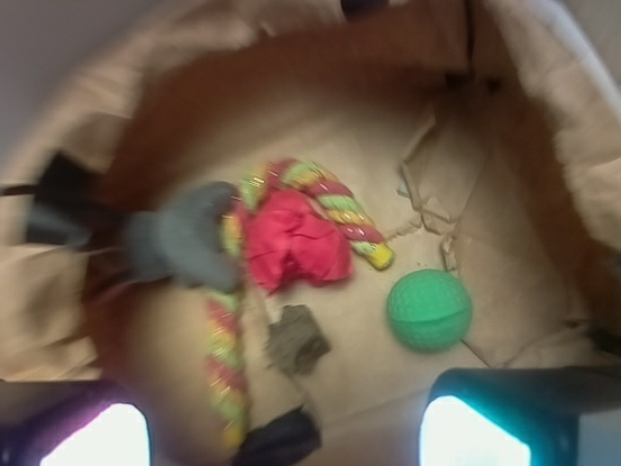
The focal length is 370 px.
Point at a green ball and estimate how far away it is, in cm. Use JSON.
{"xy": [428, 302], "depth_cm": 16.8}
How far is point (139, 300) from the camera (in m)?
0.211
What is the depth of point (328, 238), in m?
0.176
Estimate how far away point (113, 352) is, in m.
0.198
